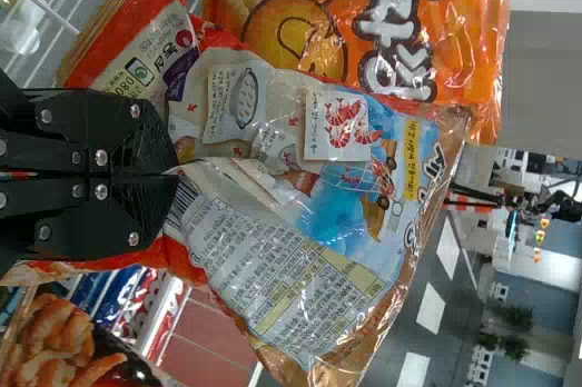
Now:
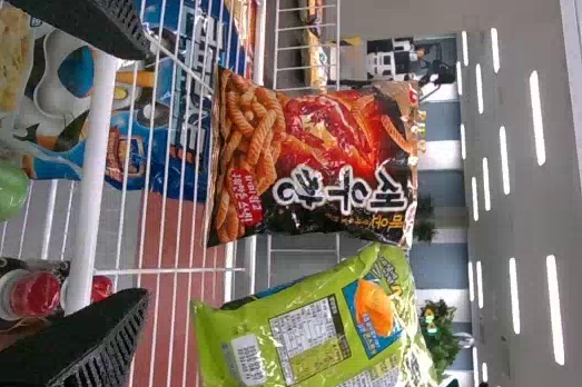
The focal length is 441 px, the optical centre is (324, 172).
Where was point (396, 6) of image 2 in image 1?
[531, 111]
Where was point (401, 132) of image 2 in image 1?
out of view
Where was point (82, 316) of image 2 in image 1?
on the gripper
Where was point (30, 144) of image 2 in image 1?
out of view
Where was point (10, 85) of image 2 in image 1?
out of view
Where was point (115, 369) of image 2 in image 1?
on the gripper
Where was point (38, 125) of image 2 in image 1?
out of view
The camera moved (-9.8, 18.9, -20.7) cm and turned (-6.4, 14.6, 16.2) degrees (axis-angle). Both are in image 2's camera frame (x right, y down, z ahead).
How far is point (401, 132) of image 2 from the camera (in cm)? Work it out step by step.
In image 1: out of view, so can't triangulate
Depth ≈ 43.0 cm
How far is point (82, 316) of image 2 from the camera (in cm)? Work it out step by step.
In image 1: it moves with the camera, so can't triangulate
Depth ≈ 12.4 cm
